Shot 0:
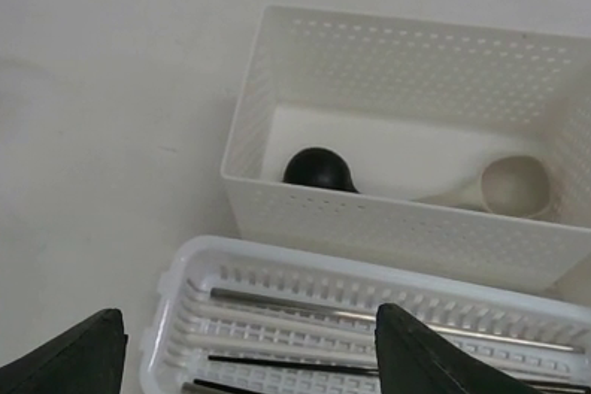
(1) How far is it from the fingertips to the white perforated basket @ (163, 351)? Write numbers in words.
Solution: twenty-one centimetres
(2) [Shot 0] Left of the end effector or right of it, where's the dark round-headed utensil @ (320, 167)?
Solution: right
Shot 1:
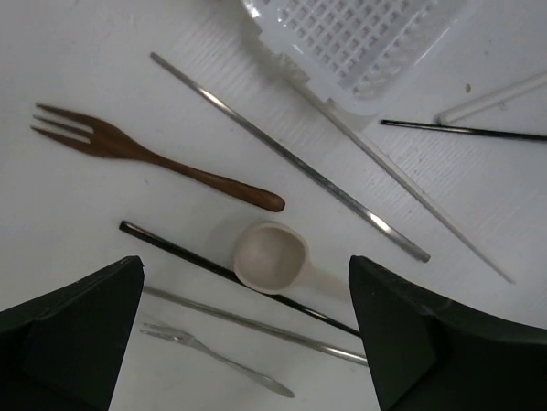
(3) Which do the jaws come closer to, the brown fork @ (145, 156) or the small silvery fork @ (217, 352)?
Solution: the brown fork
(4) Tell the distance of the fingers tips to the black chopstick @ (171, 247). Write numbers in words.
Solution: eleven centimetres
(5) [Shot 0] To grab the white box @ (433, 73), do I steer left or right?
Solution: right
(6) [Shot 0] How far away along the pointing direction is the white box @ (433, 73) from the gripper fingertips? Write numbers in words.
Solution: twenty-five centimetres
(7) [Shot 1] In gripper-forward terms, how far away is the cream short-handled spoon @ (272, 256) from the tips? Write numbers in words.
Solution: six centimetres
